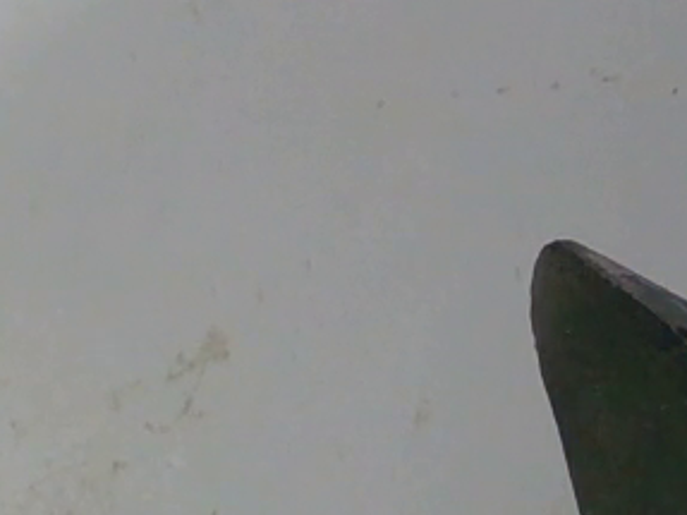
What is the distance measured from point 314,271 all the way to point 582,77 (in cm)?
10.4

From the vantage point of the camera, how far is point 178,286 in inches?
13.78

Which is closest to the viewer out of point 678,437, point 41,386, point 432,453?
point 678,437

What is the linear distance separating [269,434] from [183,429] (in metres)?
0.030

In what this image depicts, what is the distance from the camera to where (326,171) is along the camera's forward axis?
0.340 metres

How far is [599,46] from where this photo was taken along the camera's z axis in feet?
1.062

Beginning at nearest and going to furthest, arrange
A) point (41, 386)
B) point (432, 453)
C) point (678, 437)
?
point (678, 437)
point (432, 453)
point (41, 386)

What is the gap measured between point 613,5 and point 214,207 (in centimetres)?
14.3

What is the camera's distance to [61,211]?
358mm

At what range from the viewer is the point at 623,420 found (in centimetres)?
12.1

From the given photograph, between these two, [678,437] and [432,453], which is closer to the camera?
[678,437]

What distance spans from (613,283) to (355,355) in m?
0.217

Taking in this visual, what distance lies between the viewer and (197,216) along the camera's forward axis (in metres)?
0.349

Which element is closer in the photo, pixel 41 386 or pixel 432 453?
pixel 432 453

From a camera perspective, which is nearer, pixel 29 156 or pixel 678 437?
pixel 678 437

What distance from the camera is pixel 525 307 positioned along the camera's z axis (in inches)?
12.92

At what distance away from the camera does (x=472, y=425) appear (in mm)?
331

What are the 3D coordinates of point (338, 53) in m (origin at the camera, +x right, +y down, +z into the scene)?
(-0.002, -0.068, 0.339)

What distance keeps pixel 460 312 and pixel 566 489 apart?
0.197 ft

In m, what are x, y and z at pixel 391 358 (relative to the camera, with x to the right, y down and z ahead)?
(0.014, 0.031, 0.336)

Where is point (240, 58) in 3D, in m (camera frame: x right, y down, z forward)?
(-0.036, -0.068, 0.346)

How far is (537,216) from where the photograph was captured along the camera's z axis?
0.327 meters
